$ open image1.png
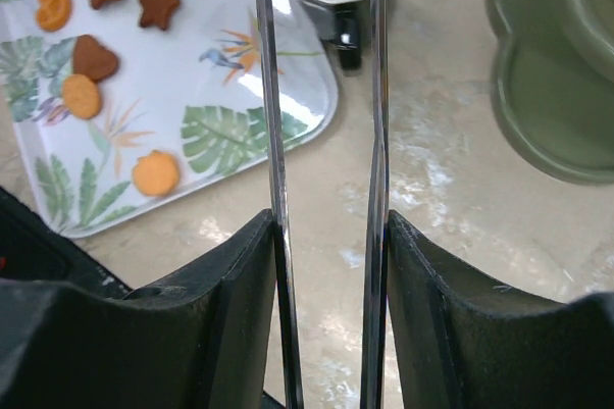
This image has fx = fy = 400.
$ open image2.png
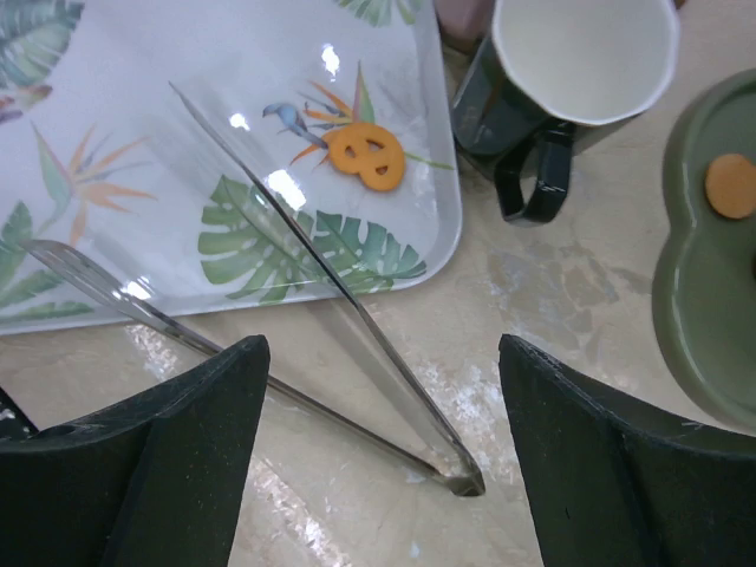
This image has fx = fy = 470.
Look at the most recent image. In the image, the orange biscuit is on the right.
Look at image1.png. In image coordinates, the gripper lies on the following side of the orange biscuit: right.
